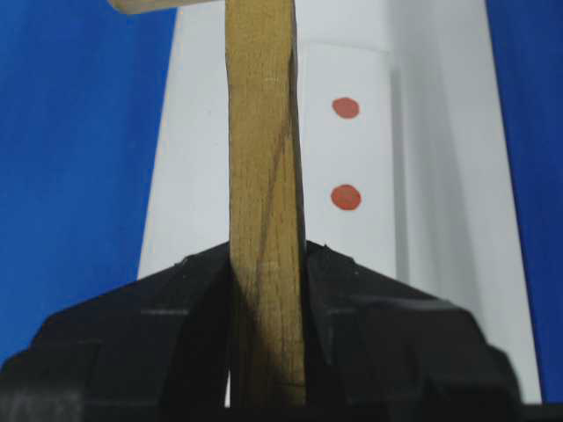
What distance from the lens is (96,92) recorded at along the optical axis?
35.2 centimetres

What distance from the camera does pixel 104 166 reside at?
1.102 feet

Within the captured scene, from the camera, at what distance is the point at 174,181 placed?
1.121 feet

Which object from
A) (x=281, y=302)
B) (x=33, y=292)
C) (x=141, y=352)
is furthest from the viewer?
(x=33, y=292)

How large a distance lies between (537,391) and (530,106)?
0.185 m

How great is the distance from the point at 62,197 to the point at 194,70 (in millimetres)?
120

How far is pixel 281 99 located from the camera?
0.415 feet

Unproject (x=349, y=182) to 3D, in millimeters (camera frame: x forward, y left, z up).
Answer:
(336, -42, 22)

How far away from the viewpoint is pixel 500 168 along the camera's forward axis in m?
0.372

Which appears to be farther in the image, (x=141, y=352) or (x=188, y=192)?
(x=188, y=192)

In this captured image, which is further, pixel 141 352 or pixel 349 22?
pixel 349 22

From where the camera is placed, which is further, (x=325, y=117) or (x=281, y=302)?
(x=325, y=117)

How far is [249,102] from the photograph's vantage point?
127 mm

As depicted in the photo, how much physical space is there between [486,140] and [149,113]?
221 millimetres

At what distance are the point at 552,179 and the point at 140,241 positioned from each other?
9.96 inches

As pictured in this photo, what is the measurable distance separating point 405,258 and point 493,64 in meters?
0.170

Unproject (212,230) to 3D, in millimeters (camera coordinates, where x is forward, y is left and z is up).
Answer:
(331, 38, -7)

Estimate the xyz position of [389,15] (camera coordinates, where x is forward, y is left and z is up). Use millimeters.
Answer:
(421, -82, 150)

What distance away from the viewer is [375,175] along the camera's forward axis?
0.340 metres

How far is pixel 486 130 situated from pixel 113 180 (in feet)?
0.801

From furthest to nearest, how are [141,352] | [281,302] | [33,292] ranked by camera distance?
[33,292] > [281,302] > [141,352]

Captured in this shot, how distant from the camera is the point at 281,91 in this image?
12.7cm

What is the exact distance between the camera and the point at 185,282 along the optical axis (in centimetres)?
9.5
